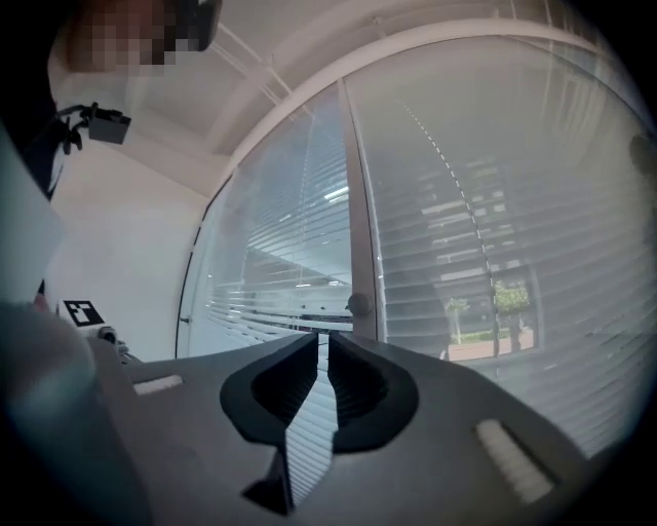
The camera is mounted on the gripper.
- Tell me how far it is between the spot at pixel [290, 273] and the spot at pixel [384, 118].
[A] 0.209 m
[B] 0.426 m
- B
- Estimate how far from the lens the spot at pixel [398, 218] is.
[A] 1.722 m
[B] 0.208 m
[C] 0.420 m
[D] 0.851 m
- B
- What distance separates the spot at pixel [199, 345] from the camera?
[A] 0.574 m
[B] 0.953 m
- A
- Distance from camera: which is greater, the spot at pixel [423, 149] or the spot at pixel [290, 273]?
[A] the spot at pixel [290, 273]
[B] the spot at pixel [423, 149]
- A
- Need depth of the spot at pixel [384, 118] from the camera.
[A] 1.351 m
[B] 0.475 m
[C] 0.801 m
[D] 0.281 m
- D
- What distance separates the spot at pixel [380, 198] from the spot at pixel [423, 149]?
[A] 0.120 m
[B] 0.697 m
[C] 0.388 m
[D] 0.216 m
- A
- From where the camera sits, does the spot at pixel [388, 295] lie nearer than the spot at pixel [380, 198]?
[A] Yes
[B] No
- A
